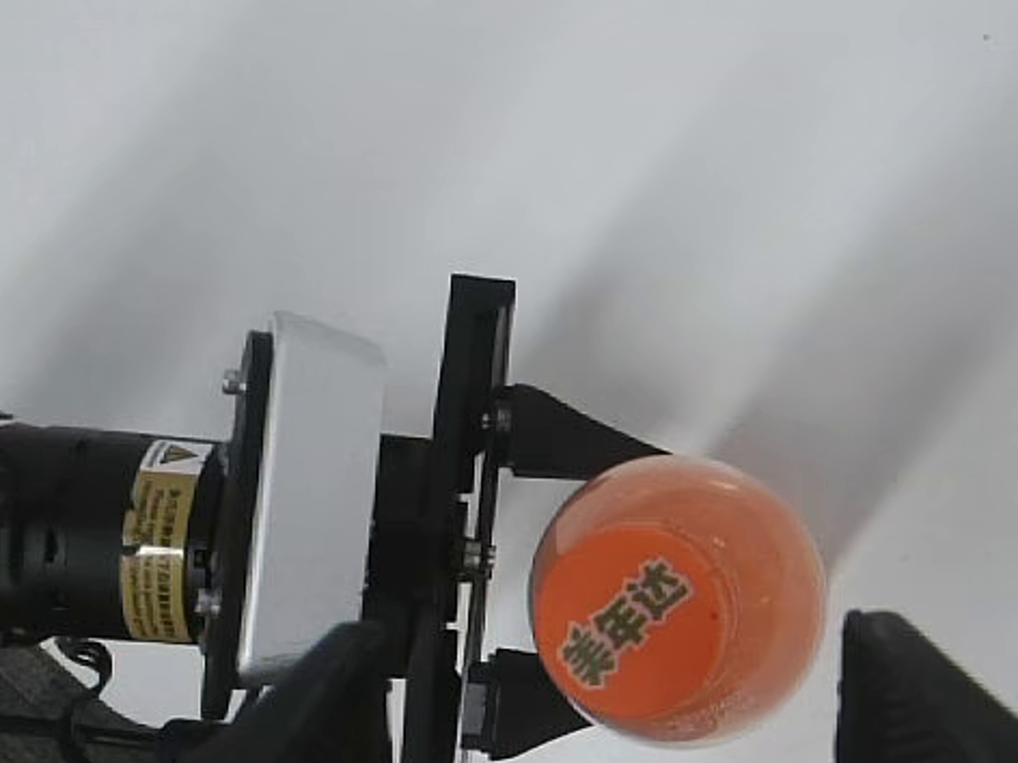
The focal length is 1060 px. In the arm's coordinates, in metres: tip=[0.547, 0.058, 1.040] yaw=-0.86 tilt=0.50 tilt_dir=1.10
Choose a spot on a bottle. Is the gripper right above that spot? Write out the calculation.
Bottle: pixel (676, 576)
Where the gripper would land: (665, 653)
Offset right in the picture ~ 0.001 m
Offset up in the picture ~ 0.011 m
Picture right, in the arm's axes = (cos(yaw), sin(yaw)) = (cos(-0.86), sin(-0.86)) = (0.652, -0.758)
Picture up, in the arm's axes = (-sin(yaw), cos(yaw)) = (0.758, 0.652)
Move = offset right * picture right + offset up * picture up = 0.001 * (0.652, -0.758) + 0.011 * (0.758, 0.652) = (0.009, 0.006) m
Target = tip + move = (0.547, 0.058) + (0.009, 0.006) = (0.556, 0.064) m
Distance to move = sqrt(0.009**2 + 0.006**2) = 0.011 m
Lined up (within 0.02 m)? 0.011 < 0.02, so yes
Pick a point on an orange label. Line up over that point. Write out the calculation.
Orange label: pixel (633, 602)
Where the gripper would land: (665, 653)
Offset right in the picture ~ -0.006 m
Offset up in the picture ~ 0.007 m
Picture right, in the arm's axes = (cos(yaw), sin(yaw)) = (cos(-0.86), sin(-0.86)) = (0.652, -0.758)
Picture up, in the arm's axes = (-sin(yaw), cos(yaw)) = (0.758, 0.652)
Move = offset right * picture right + offset up * picture up = -0.006 * (0.652, -0.758) + 0.007 * (0.758, 0.652) = (0.001, 0.009) m
Target = tip + move = (0.547, 0.058) + (0.001, 0.009) = (0.548, 0.067) m
Distance to move = sqrt(0.001**2 + 0.009**2) = 0.009 m
Already lined up (within 0.02 m)? 0.009 < 0.02, so yes
